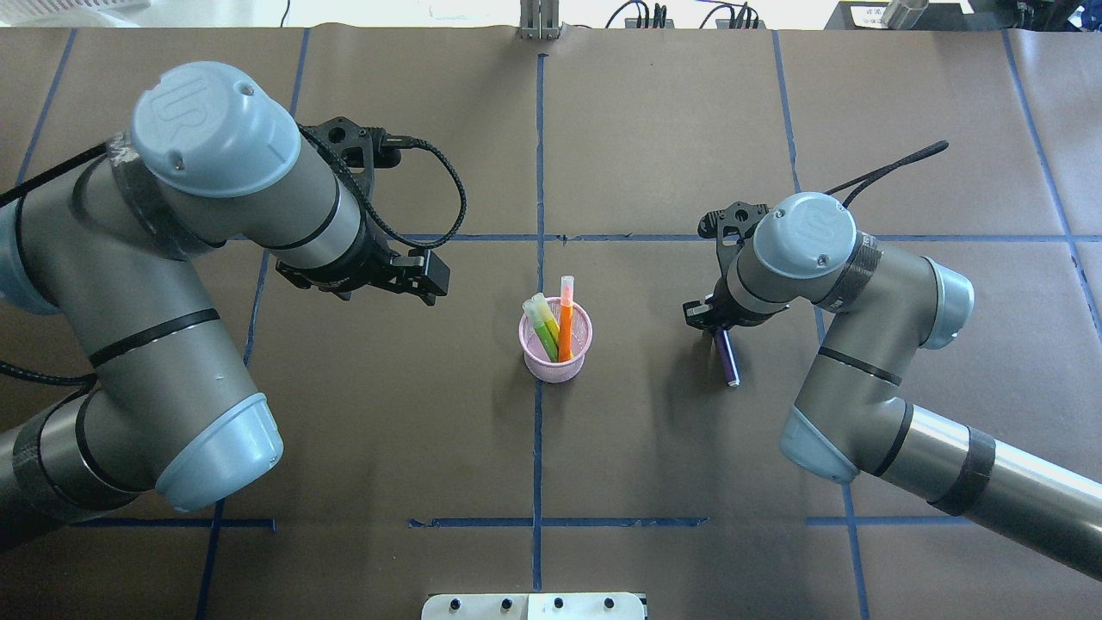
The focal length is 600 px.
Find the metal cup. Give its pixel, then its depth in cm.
(900, 15), 107.5 cm
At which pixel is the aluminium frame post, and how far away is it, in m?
(539, 19), 0.992 m
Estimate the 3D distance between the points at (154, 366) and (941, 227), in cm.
100.1
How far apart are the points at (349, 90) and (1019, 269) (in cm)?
107.2
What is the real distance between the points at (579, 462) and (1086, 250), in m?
0.818
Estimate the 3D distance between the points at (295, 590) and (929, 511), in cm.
79.4
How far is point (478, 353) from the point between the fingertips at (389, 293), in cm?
22.5
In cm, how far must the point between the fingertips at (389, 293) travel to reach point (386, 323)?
22.9
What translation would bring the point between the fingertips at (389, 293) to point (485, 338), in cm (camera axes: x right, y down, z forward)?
7.7, 5.8, 20.9
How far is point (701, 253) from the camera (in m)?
0.889
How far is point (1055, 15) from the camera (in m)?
1.150
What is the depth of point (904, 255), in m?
0.540
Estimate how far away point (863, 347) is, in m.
0.536
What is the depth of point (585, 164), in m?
0.944
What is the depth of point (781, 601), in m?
0.728
